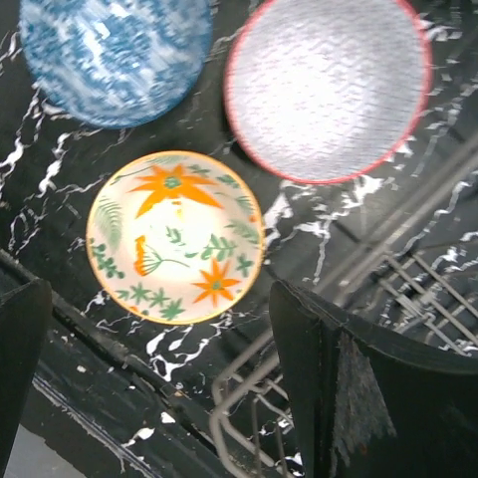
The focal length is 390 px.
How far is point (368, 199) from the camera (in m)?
0.299
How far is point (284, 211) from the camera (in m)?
0.309
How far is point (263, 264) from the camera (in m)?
0.322
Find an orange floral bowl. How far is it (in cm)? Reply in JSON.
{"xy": [175, 239], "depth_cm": 31.4}
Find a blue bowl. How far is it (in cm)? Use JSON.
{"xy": [116, 62], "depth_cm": 28.4}
